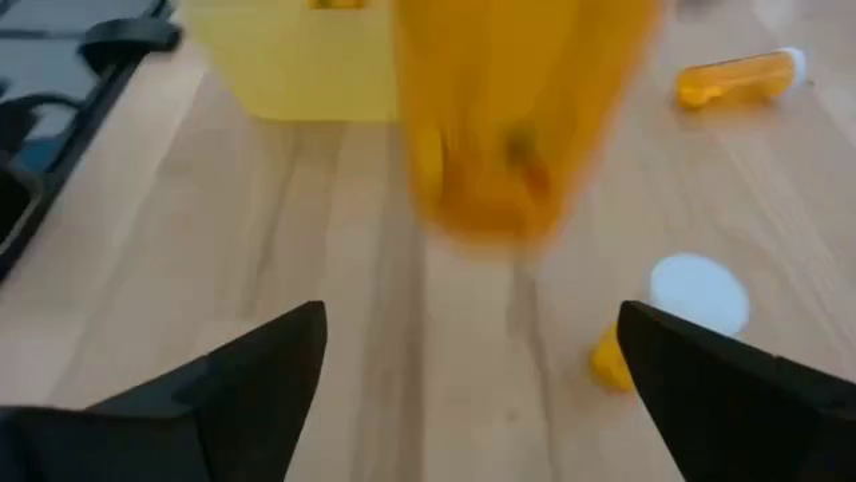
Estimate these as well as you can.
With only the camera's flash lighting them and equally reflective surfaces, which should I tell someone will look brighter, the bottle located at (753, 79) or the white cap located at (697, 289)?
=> the white cap
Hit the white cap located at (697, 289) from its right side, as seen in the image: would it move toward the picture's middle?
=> yes
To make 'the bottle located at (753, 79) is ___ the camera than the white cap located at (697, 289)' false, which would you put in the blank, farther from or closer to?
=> closer to
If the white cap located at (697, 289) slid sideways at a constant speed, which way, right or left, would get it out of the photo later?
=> left
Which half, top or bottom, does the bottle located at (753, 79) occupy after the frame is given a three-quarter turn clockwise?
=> top
